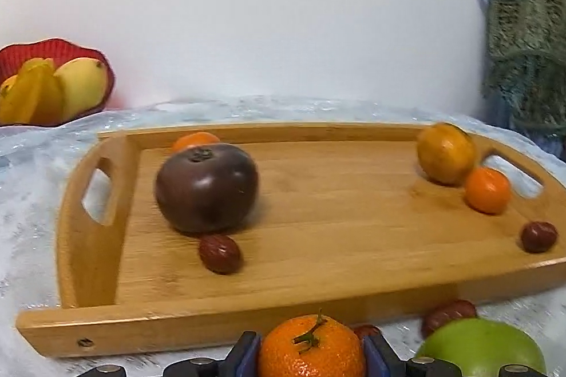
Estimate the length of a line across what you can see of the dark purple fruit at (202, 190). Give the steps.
Actual size ≈ 6.2 cm
Edges: (156, 198), (258, 181)
Size in the image = sqrt((258 - 156)^2 + (198 - 181)^2) = 103 px
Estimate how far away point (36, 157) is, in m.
0.359
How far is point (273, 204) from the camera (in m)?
0.295
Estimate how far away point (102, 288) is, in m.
0.194
